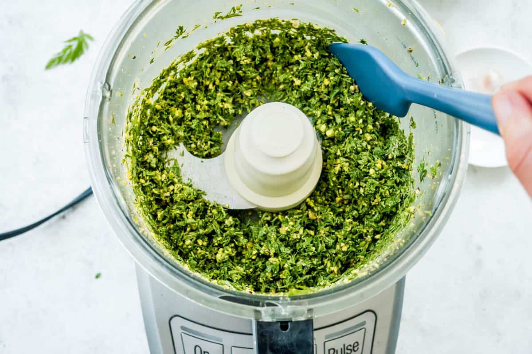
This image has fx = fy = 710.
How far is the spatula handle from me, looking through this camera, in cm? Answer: 34.7
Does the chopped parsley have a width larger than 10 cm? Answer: Yes.
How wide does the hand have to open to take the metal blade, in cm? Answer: 2.7
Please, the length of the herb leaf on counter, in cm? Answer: 4.2
